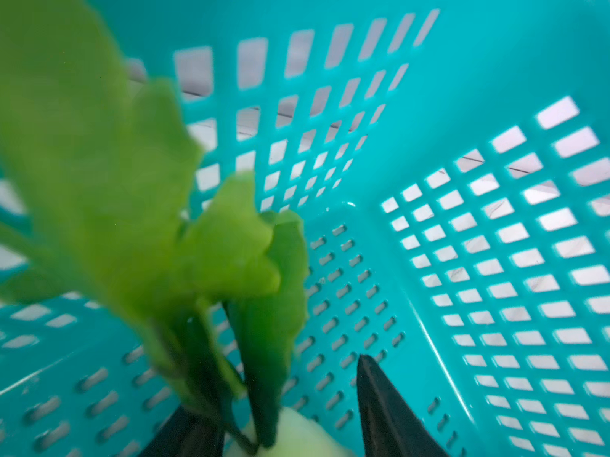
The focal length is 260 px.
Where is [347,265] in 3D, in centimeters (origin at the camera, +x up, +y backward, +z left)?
(-1.9, -14.0, -2.2)

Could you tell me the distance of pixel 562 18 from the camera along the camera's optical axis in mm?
75

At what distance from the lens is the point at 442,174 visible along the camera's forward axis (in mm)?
116

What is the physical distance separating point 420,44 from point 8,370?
0.522 ft

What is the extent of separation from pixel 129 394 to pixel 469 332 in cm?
15.1

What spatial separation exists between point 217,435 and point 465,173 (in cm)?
12.7

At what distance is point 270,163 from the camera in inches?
3.06

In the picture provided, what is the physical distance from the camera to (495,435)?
13.7cm

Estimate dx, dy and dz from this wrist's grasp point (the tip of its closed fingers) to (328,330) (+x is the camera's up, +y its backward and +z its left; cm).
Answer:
(0.2, -3.5, -1.6)

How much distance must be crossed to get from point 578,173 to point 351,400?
0.396 feet

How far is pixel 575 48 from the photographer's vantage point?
0.253 ft

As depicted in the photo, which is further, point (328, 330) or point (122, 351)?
point (328, 330)

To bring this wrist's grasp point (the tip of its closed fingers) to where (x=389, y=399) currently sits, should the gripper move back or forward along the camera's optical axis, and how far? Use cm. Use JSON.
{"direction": "back", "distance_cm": 2.2}

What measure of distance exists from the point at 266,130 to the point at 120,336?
94 millimetres

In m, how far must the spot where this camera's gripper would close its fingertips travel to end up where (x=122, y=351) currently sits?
0.067

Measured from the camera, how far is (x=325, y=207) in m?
0.139

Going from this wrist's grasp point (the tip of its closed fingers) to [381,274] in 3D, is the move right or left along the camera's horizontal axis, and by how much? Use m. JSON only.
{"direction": "right", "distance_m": 0.047}

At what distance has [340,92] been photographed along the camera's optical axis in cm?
6.9

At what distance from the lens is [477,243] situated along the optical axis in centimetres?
11.5

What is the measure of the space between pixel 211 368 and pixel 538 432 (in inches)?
6.05

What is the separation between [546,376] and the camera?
11.3 cm

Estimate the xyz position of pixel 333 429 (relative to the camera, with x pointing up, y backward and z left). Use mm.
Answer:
(-85, -118, -13)

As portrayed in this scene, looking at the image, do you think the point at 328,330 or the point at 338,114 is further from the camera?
the point at 328,330

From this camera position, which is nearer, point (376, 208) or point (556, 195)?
point (556, 195)

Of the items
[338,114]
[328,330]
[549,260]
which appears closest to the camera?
[338,114]

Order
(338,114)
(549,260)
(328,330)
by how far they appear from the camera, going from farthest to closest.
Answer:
(328,330)
(549,260)
(338,114)

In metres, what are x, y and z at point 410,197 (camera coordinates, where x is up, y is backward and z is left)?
(0.014, -0.131, -0.053)
